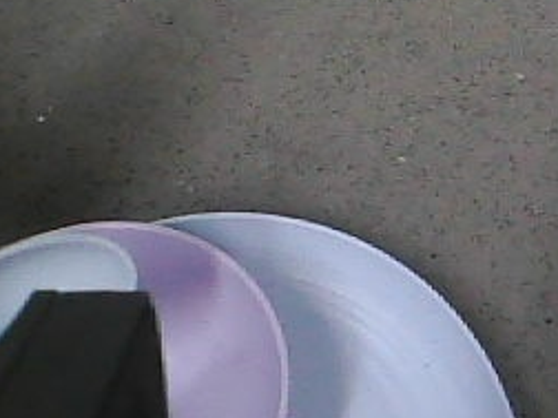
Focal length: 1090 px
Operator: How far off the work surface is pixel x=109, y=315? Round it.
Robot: ~0.32 metres
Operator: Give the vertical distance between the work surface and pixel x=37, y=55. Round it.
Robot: ~0.00 metres
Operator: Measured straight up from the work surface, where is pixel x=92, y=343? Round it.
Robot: ~0.33 metres
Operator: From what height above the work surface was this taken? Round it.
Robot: ~0.42 metres
